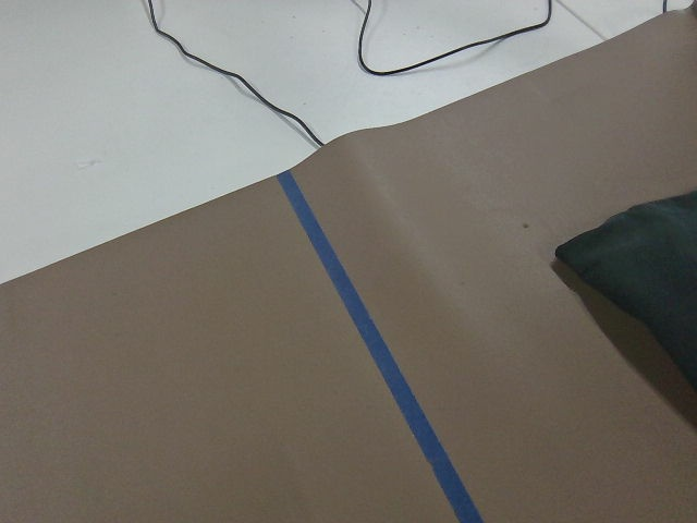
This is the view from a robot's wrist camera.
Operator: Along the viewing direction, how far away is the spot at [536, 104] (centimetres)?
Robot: I'd estimate 37.3 centimetres.
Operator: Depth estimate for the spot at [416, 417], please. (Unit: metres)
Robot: 0.265 metres from the camera.
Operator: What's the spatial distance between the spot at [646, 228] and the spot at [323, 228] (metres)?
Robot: approx 0.198 metres
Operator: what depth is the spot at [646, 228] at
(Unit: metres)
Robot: The depth is 0.307 metres.
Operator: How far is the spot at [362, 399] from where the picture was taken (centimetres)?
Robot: I'd say 27.2 centimetres.
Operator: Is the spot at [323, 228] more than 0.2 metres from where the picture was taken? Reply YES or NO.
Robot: YES
